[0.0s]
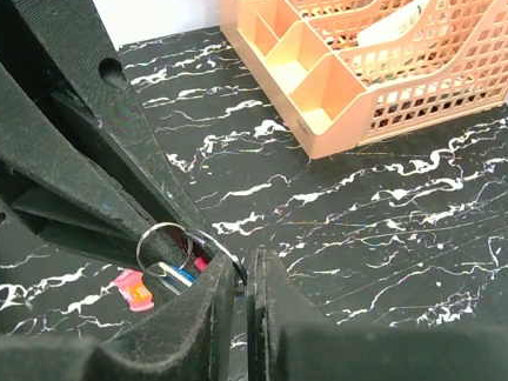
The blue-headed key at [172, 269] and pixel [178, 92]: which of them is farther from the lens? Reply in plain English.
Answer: That's pixel [178, 92].
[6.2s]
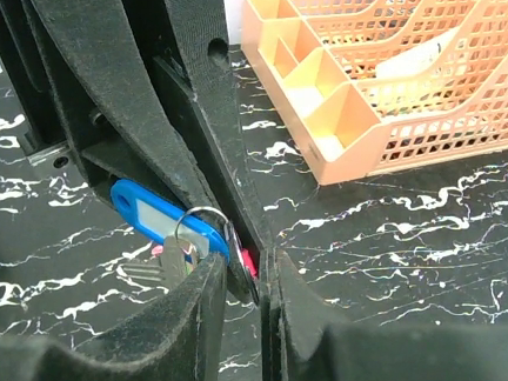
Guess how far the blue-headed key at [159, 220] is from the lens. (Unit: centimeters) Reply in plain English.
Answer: Maybe 16 cm.
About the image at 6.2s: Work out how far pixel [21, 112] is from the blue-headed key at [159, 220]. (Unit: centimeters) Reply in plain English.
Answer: That's roughly 54 cm.
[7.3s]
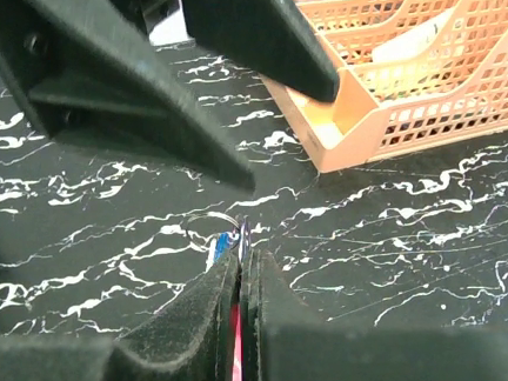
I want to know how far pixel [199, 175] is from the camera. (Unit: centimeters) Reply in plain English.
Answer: It's about 55 cm away.
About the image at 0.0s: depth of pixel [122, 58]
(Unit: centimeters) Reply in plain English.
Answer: About 70 cm.
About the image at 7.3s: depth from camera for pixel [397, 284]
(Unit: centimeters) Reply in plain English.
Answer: Depth: 47 cm.
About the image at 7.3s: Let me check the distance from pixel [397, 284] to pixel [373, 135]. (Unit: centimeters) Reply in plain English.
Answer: ~18 cm
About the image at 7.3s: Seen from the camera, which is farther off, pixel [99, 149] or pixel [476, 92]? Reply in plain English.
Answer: Pixel [476, 92] sits farther back.
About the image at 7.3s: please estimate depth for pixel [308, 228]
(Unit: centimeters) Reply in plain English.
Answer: It's 51 cm away.
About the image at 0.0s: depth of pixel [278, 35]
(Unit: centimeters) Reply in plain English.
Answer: Around 70 cm.
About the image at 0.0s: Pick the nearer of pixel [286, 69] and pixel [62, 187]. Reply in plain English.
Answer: Pixel [62, 187] is nearer.
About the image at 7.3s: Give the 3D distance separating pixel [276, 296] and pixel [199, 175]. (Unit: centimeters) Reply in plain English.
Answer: 46 cm or so.
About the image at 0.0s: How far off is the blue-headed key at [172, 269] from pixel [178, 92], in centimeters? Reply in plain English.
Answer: The distance is about 53 cm.
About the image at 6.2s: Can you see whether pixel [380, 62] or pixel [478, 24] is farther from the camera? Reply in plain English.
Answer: Pixel [380, 62] is the farther one.
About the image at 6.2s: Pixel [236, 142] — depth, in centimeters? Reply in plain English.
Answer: Roughly 15 cm from the viewpoint.
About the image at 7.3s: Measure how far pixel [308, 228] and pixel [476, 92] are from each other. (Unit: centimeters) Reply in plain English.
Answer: I get 28 cm.
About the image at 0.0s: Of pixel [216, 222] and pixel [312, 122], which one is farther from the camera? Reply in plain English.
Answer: Pixel [312, 122] is the more distant one.
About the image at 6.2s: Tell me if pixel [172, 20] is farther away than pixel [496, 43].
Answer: No
